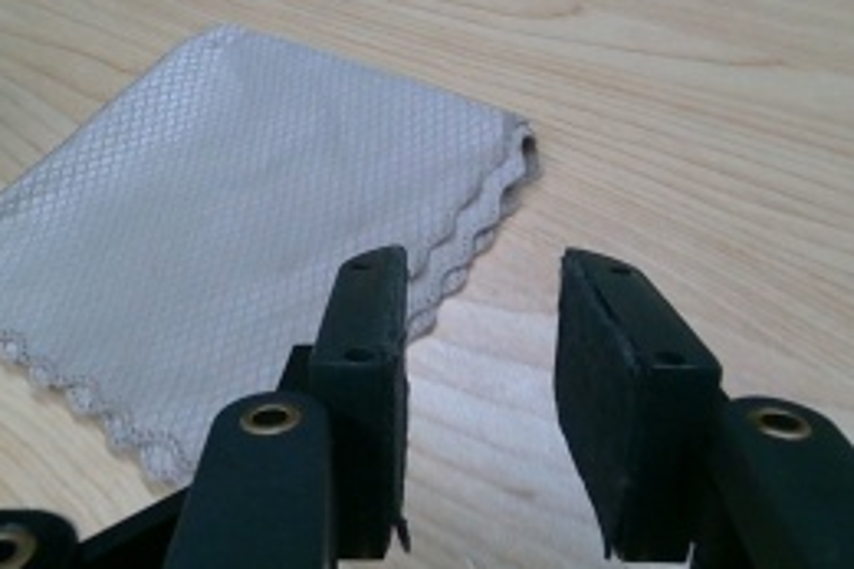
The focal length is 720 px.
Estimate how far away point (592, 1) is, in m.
0.237
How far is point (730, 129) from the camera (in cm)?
19.3
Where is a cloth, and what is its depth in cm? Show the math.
Pixel: (274, 159)
Opposite edges: (43, 384), (433, 89)
Span in the image = sqrt((433 - 43)^2 + (384 - 89)^2) = 489 px
Actual span: about 13.2 cm
Depth = focal length * actual span / span in the image = 720 * 13.2 / 489 = 19.4 cm
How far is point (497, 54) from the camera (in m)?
0.226
